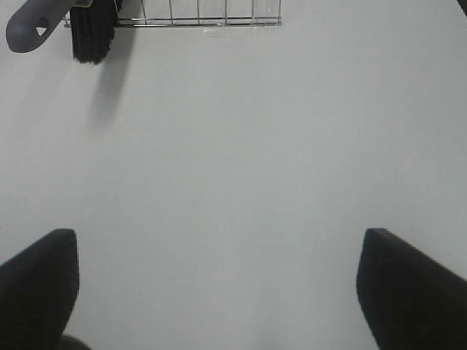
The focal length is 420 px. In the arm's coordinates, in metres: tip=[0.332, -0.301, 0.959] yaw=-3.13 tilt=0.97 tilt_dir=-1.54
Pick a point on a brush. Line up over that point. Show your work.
Brush: pixel (59, 6)
Going straight down, the gripper lands: below the image
Offset right in the image ≈ -0.137 m
Offset up in the image ≈ 0.271 m
Image right, in the arm's axes = (cos(yaw), sin(yaw)) = (cos(-3.13), sin(-3.13)) = (-1.000, -0.012)
Image up, in the arm's axes = (-sin(yaw), cos(yaw)) = (0.012, -1.000)
Move = offset right × image right + offset up × image up = -0.137 × (-1.000, -0.012) + 0.271 × (0.012, -1.000) = (0.140, -0.269) m
New position = tip + move = (0.332, -0.301) + (0.140, -0.269) = (0.472, -0.570) m
Length of the move = √(0.140² + (-0.269)²) = 0.303 m
Lined up already (within 0.02 m)? 0.303 ≥ 0.02, so no
